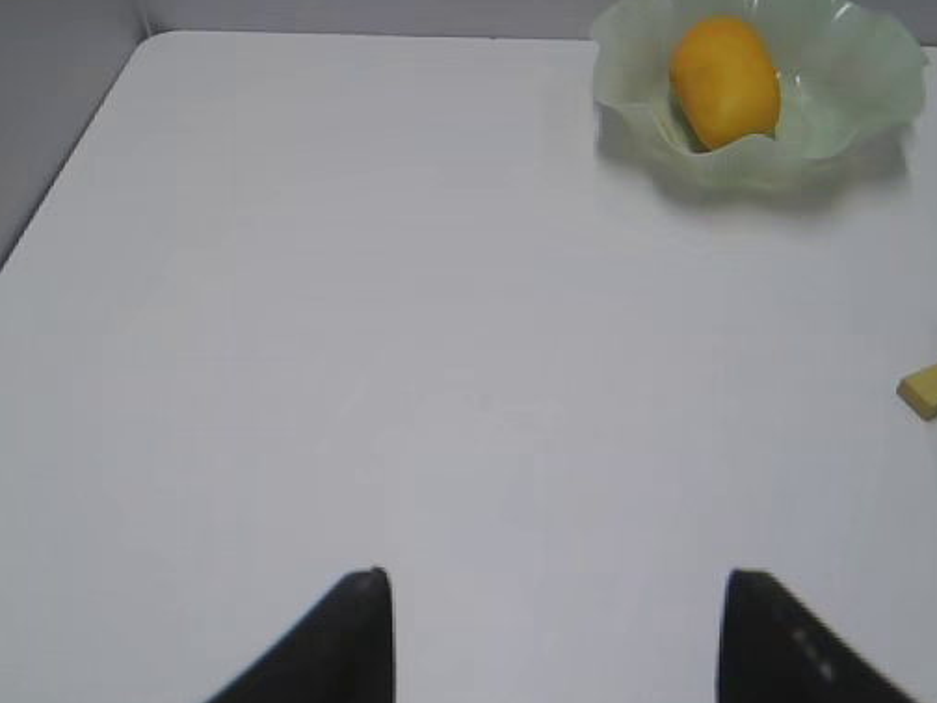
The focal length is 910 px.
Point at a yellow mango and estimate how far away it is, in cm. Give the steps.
Location: (722, 66)
Edges: (676, 92), (773, 67)
Apparent size = sqrt((773 - 676)^2 + (92 - 67)^2) = 100 px
Real size ≈ 6.1 cm
Distance = focal length * real size / apparent size = 910 * 6.1 / 100 = 55.5 cm
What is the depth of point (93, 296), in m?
0.50
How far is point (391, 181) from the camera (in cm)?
56.7
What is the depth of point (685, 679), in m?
0.36
